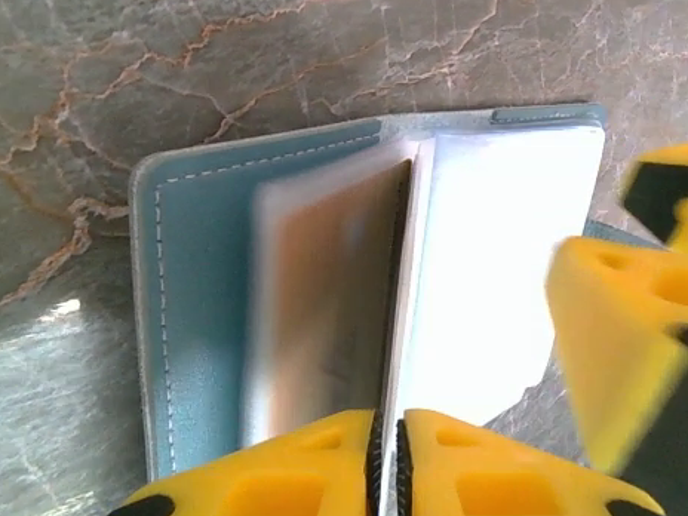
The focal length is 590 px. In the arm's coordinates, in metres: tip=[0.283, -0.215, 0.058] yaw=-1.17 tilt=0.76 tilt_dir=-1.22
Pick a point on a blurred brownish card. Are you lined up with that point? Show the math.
Blurred brownish card: pixel (322, 292)
Going straight down, the gripper lands at: (260, 328)
Offset right in the picture ≈ 0.017 m
Offset up in the picture ≈ 0.001 m
Picture right, in the arm's axes = (cos(yaw), sin(yaw)) = (cos(-1.17), sin(-1.17)) = (0.390, -0.921)
Picture up, in the arm's axes = (-sin(yaw), cos(yaw)) = (0.921, 0.390)
Move = offset right × picture right + offset up × picture up = 0.017 × (0.390, -0.921) + 0.001 × (0.921, 0.390) = (0.008, -0.015) m
Goal = tip + move = (0.283, -0.215) + (0.008, -0.015) = (0.291, -0.230) m
Distance to move = √(0.008² + (-0.015)²) = 0.017 m
Lined up (within 0.02 m)? 0.017 < 0.02, so yes
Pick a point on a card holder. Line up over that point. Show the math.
Card holder: pixel (189, 292)
Going straight down, the gripper lands at: (260, 328)
Offset right in the picture ≈ -0.012 m
Offset up in the picture ≈ 0.015 m
Picture right, in the arm's axes = (cos(yaw), sin(yaw)) = (cos(-1.17), sin(-1.17)) = (0.390, -0.921)
Picture up, in the arm's axes = (-sin(yaw), cos(yaw)) = (0.921, 0.390)
Move = offset right × picture right + offset up × picture up = -0.012 × (0.390, -0.921) + 0.015 × (0.921, 0.390) = (0.009, 0.017) m
Goal = tip + move = (0.283, -0.215) + (0.009, 0.017) = (0.292, -0.198) m
Distance to move = √(0.009² + 0.017²) = 0.019 m
Already lined up (within 0.02 m)? 0.019 < 0.02, so yes
